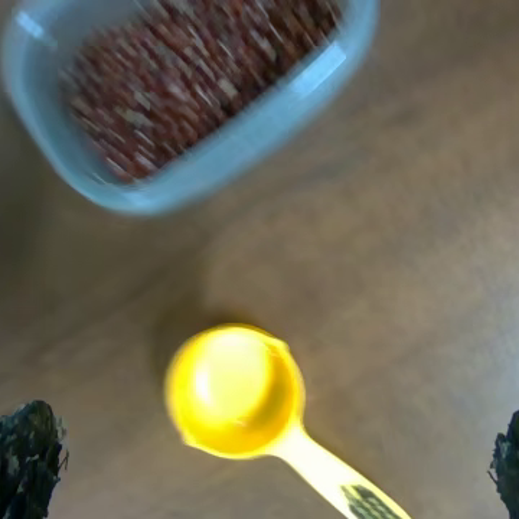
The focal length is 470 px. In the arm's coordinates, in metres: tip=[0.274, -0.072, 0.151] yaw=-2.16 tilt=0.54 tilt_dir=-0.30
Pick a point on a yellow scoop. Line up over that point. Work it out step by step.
Yellow scoop: pixel (235, 387)
Where the gripper would land: (336, 348)
Gap right in the image ≈ -0.051 m
Gap up in the image ≈ -0.019 m
Image right, in the arm's axes = (cos(yaw), sin(yaw)) = (cos(-2.16), sin(-2.16)) = (-0.556, -0.831)
Image up, in the arm's axes = (-sin(yaw), cos(yaw)) = (0.831, -0.556)
Move = gap right · image right + gap up · image up = -0.051 · (-0.556, -0.831) + (-0.019) · (0.831, -0.556) = (0.013, 0.053) m
Target = tip + move = (0.274, -0.072) + (0.013, 0.053) = (0.287, -0.019) m
Length of the move = √(0.013² + 0.053²) = 0.055 m
Lined up already (within 0.02 m)? 0.055 ≥ 0.02, so no
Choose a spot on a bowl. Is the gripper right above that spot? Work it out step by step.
Bowl: pixel (49, 26)
Where the gripper would land: (336, 348)
Gap right in the image ≈ -0.127 m
Gap up in the image ≈ 0.152 m
Image right, in the arm's axes = (cos(yaw), sin(yaw)) = (cos(-2.16), sin(-2.16)) = (-0.556, -0.831)
Image up, in the arm's axes = (-sin(yaw), cos(yaw)) = (0.831, -0.556)
Move = gap right · image right + gap up · image up = -0.127 · (-0.556, -0.831) + 0.152 · (0.831, -0.556) = (0.197, 0.021) m
Target = tip + move = (0.274, -0.072) + (0.197, 0.021) = (0.471, -0.051) m
Length of the move = √(0.197² + 0.021²) = 0.198 m
Lined up (within 0.02 m)? 0.198 ≥ 0.02, so no
